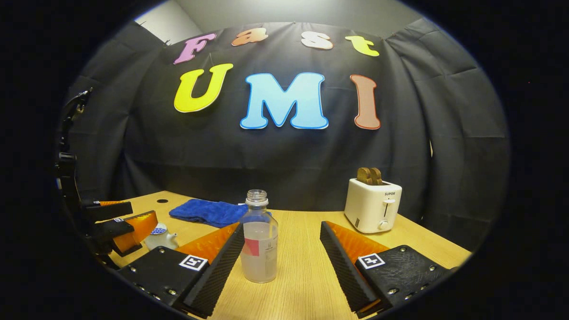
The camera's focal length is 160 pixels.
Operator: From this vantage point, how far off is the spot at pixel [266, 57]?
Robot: 60.4 cm
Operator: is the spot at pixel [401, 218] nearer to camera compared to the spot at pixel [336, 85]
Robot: yes
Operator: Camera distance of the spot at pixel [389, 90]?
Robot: 52.5 cm
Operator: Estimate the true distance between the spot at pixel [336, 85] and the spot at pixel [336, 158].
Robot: 35.6 cm
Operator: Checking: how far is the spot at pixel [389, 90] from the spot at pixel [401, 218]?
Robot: 62.5 cm
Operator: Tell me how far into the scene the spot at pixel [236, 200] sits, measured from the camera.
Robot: 61.1 cm
